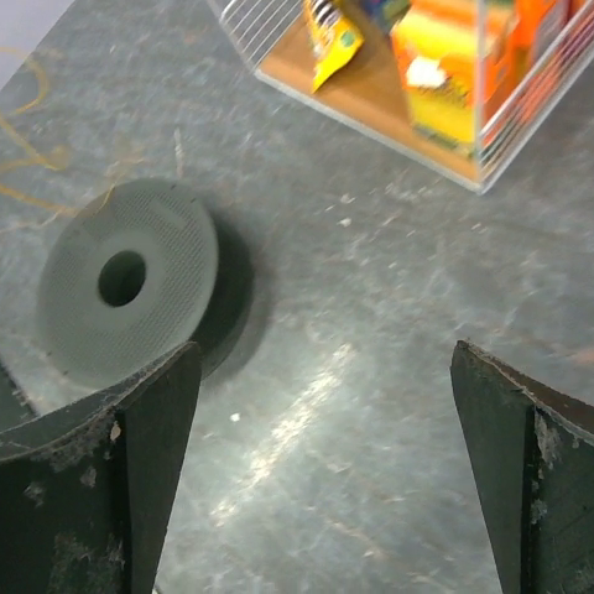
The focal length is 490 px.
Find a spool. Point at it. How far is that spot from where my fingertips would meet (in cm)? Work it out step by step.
Where the fingertips would meet: pixel (323, 357), depth ≈ 14.9 cm
Spool: pixel (126, 296), depth ≈ 46.4 cm
Ahead = object depth - fingertip depth = 46.4 - 14.9 = 31.5 cm
Right of the fingertips ≈ -19.4 cm
Down from the fingertips ≈ -2.0 cm
Straight-line distance = √(ahead² + right² + down²) = √(31.5² + (-19.4)² + (-2.0)²) = 37.0 cm
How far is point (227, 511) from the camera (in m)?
0.408
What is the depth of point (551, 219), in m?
0.390
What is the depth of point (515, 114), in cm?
37.7
